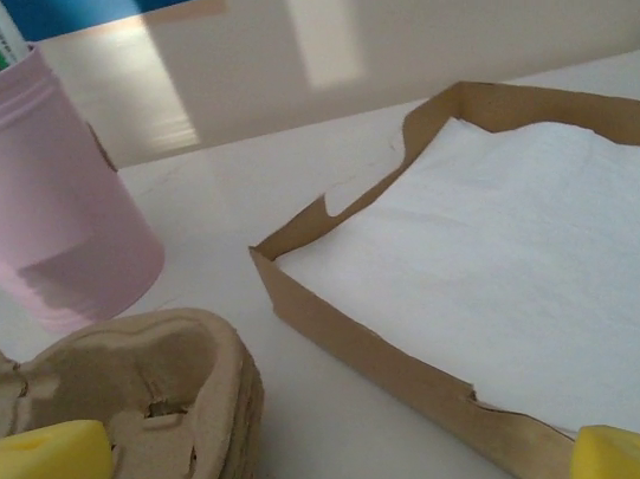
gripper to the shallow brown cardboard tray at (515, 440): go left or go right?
right

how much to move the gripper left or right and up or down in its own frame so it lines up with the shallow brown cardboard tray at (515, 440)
right: 6.4 centimeters, down: 5.4 centimeters

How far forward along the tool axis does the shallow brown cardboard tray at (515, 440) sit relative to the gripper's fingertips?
about 5.4 centimeters

